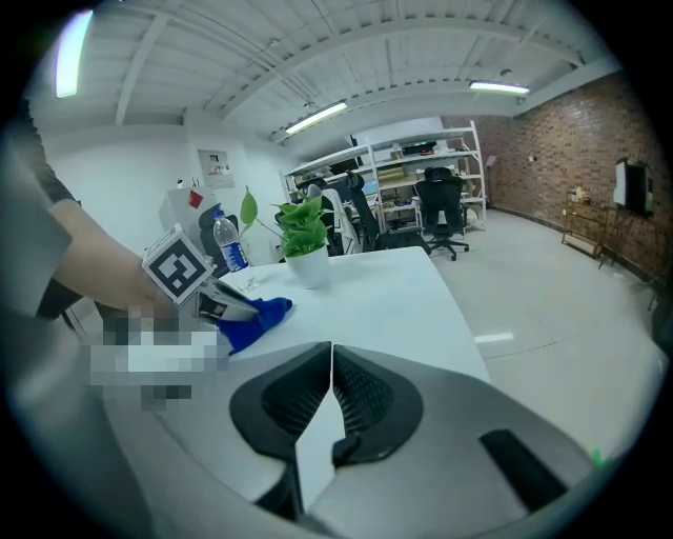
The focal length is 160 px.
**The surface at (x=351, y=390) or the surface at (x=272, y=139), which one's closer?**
The surface at (x=351, y=390).

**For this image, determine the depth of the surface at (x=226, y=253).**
1.2ft.

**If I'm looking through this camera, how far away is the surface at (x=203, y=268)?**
0.5ft.

